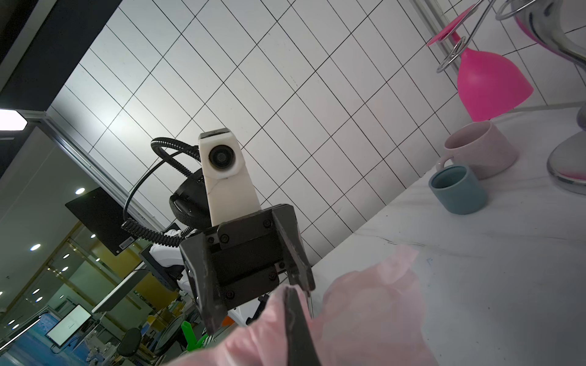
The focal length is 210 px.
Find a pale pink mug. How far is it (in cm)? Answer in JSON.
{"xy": [479, 148], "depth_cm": 42.4}
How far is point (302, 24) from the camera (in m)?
0.577
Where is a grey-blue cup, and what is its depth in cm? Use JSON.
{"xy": [454, 184], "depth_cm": 39.7}
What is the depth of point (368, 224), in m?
0.635
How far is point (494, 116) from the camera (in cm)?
36.2
